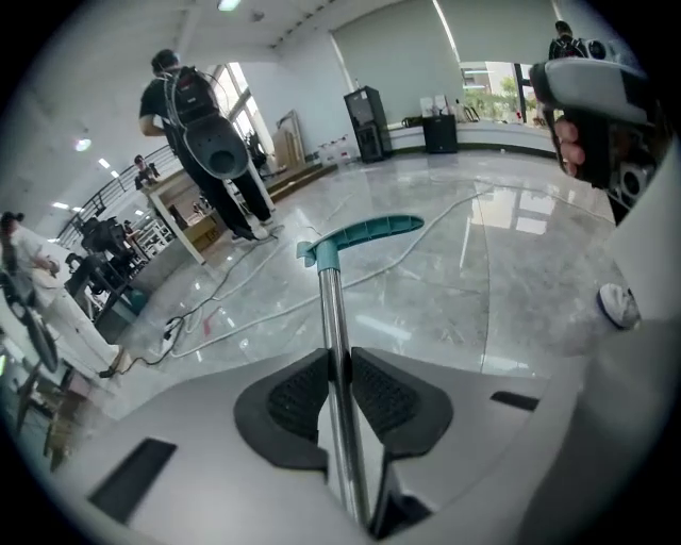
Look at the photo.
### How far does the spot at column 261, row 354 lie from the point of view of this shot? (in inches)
It's 14.6 inches away.

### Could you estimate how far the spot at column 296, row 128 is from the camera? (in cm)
I'd say 264.7 centimeters.

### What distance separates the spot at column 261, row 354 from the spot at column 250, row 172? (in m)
That's roughly 1.245 meters.

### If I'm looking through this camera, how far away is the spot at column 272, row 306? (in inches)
The depth is 19.6 inches.

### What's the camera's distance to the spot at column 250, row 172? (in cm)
That's 100.9 centimeters.

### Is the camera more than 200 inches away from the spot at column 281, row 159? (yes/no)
No

